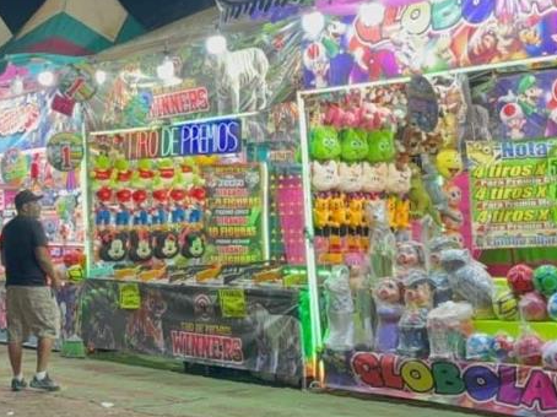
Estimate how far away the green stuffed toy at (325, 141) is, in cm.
938.3
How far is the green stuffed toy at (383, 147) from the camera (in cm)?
968.8
